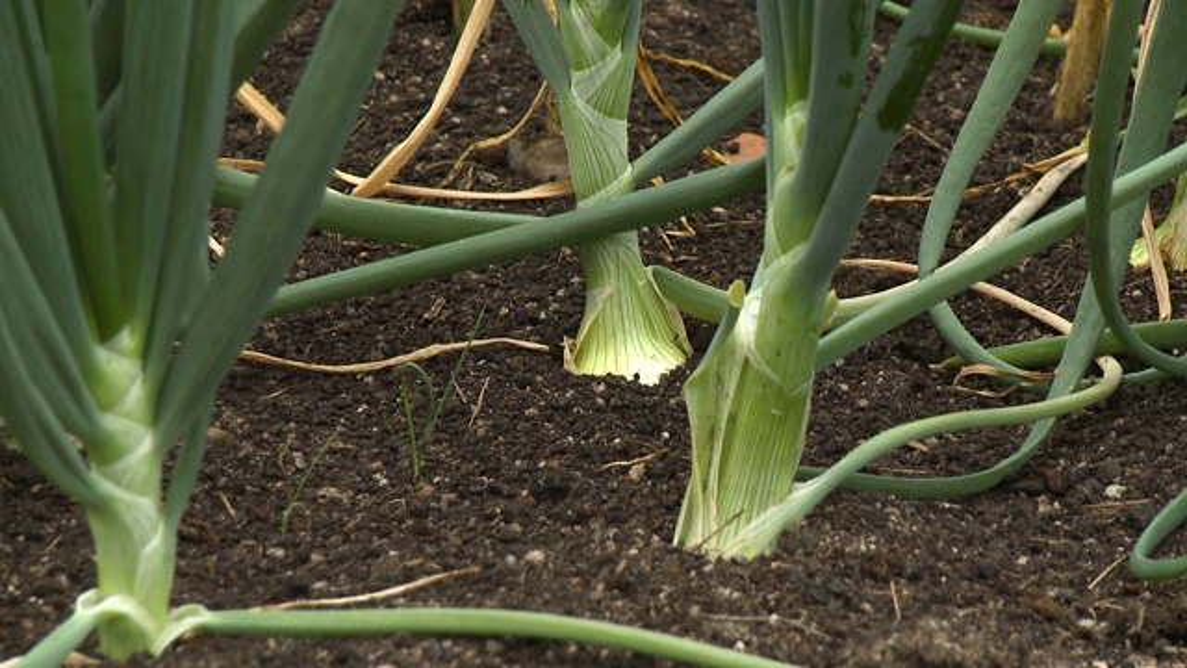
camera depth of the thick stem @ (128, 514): 1.046 metres
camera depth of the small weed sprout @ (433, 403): 1.396 metres
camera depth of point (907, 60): 1.048 metres
